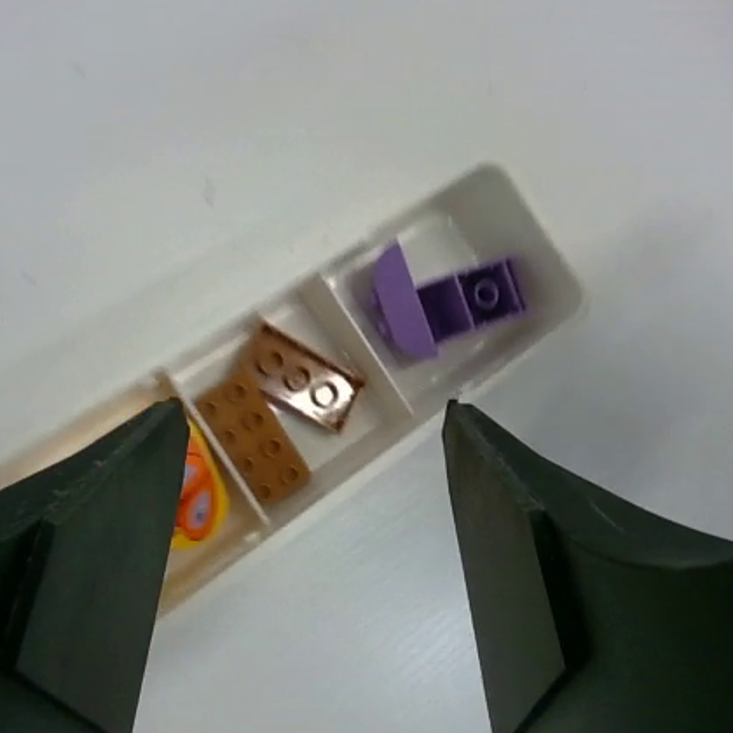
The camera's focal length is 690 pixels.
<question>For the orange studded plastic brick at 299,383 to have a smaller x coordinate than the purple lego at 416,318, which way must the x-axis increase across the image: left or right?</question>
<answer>right</answer>
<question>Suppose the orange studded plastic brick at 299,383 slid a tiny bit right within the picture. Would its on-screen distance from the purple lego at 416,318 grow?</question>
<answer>no</answer>
